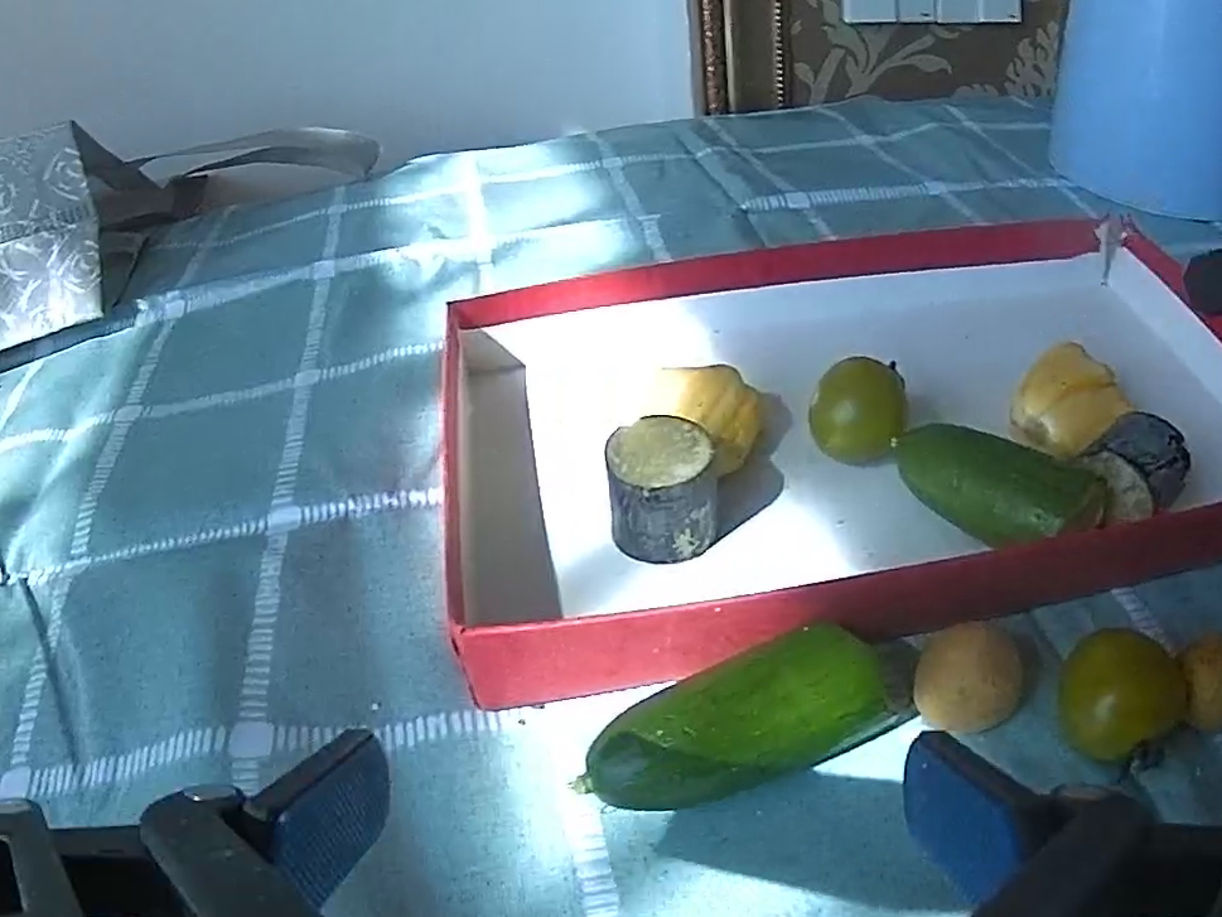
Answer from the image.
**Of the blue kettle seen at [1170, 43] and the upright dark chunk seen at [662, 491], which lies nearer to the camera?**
The upright dark chunk

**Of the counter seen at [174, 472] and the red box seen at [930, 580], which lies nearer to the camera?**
The red box

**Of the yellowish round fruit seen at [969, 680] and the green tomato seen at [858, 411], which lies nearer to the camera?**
The yellowish round fruit

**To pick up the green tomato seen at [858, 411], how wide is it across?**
34 mm

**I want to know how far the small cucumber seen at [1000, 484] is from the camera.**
270 mm

